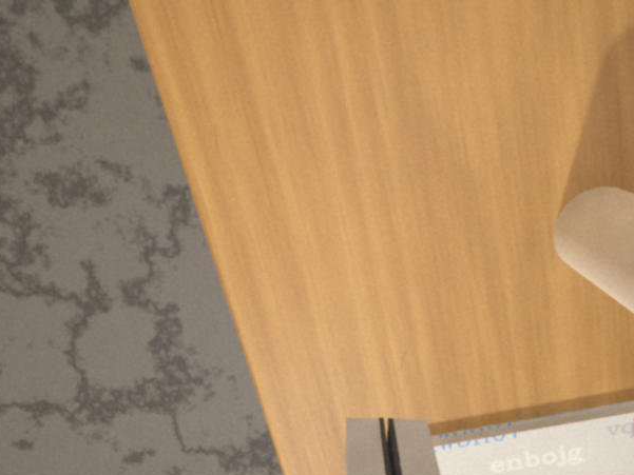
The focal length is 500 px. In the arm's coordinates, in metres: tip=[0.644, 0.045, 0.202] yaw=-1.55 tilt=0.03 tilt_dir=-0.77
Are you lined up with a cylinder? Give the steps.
Cylinder: pixel (610, 243)
Going straight down, the gripper lands at: (352, 239)
Gap right in the picture: about 0.096 m
Gap up in the picture: about 0.011 m
Picture right, in the arm's axes = (cos(yaw), sin(yaw)) = (cos(-1.55), sin(-1.55)) = (0.021, -1.000)
Picture up, in the arm's axes = (-sin(yaw), cos(yaw)) = (1.000, 0.021)
Move = gap right * picture right + gap up * picture up = 0.096 * (0.021, -1.000) + 0.011 * (1.000, 0.021) = (0.013, -0.096) m
Goal = tip + move = (0.644, 0.045) + (0.013, -0.096) = (0.657, -0.051) m
Length of the move = sqrt(0.013^2 + (-0.096)^2) = 0.097 m
Lined up (within 0.02 m)? 0.097 >= 0.02, so no
